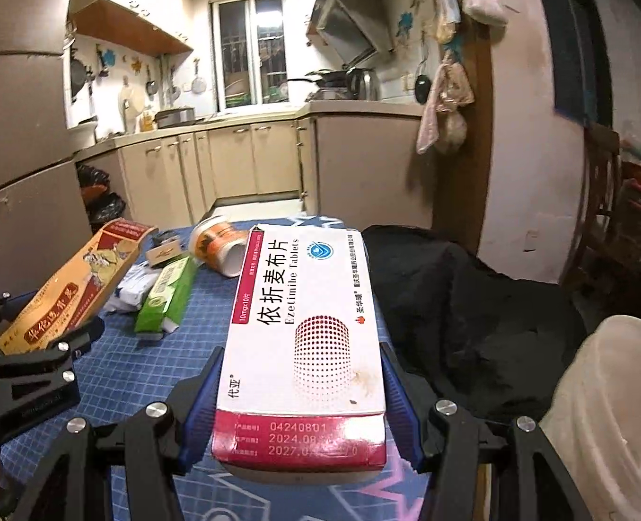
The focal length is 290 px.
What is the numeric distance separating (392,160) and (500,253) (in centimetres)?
56.6

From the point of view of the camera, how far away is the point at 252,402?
0.09 metres

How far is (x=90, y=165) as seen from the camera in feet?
2.94

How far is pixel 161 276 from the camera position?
1.173 feet

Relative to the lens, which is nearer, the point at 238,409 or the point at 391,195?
the point at 238,409

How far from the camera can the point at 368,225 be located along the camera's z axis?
1194 mm

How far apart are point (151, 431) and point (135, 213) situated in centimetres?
130.8

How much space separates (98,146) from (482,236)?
5.084 ft

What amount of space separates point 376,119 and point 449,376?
2.990ft

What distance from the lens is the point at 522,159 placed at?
82.1 cm

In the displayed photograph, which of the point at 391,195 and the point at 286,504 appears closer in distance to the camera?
the point at 286,504

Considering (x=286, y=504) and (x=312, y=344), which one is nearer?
(x=312, y=344)

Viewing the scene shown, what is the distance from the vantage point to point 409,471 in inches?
6.18

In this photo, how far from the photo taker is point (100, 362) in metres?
0.24

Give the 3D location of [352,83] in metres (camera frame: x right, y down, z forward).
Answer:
(0.165, -0.866, 1.221)

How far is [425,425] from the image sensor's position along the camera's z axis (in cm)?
6.7

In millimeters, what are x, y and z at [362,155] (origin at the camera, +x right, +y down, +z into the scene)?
(162, -404, 1056)
